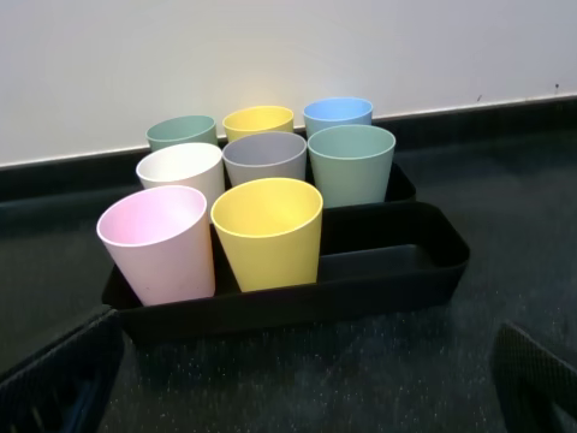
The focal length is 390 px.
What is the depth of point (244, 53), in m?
0.442
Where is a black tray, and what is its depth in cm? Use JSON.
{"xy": [394, 248], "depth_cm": 34.4}
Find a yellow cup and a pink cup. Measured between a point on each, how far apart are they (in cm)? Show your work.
Yellow cup: pixel (266, 212), depth ≈ 30.0 cm
Pink cup: pixel (154, 224), depth ≈ 29.8 cm
Offset across the image ≈ 8.6 cm
Depth offset = 30.0 - 29.8 = 0.2 cm
Distance = √(offset across the image² + depth offset²) = √(8.6² + 0.2²) = 8.6 cm
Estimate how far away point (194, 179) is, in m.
0.326
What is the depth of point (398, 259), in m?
0.333
